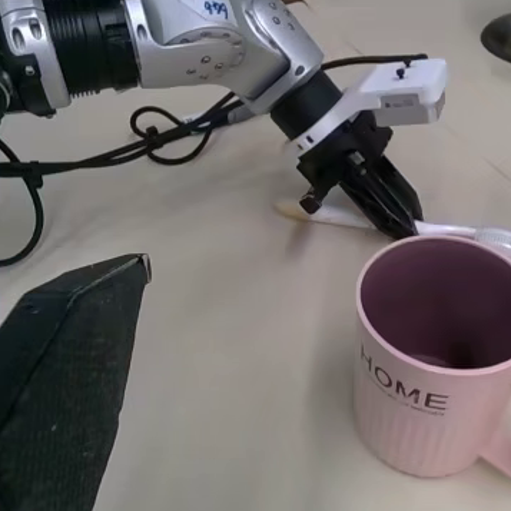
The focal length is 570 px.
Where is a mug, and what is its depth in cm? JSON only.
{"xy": [453, 317], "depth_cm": 29.4}
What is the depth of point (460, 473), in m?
0.286
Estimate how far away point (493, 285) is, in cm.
26.7
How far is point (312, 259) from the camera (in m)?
0.407
